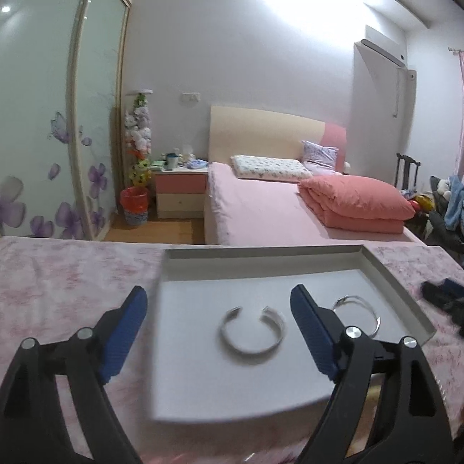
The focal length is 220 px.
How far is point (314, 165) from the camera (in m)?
1.916
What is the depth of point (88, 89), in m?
1.079
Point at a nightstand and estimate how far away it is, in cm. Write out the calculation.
Position in the image: (181, 187)
Edge pixels: (180, 167), (181, 218)
Size in the image = sqrt((181 - 180)^2 + (218 - 167)^2) = 51 px
Physical size: about 45.5 cm
Distance from the camera = focal length * physical size / size in the image = 220 * 45.5 / 51 = 196.3 cm
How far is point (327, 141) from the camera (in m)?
1.958
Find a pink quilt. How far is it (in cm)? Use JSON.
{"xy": [44, 289], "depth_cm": 22.5}
